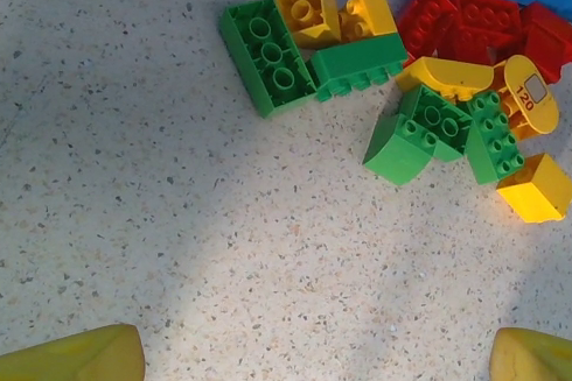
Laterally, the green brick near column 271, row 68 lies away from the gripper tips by 27 mm left.
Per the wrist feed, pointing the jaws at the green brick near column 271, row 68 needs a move up.
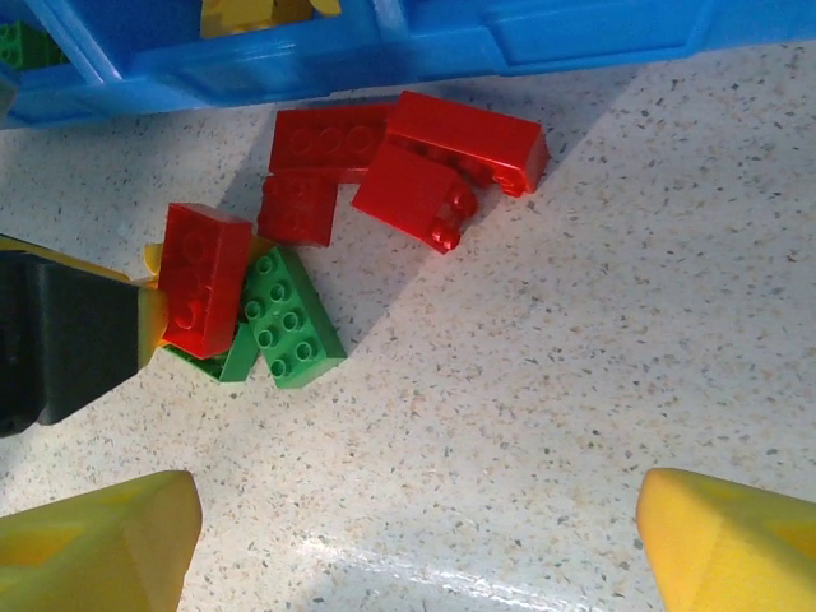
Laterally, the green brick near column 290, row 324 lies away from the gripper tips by 58 mm left.
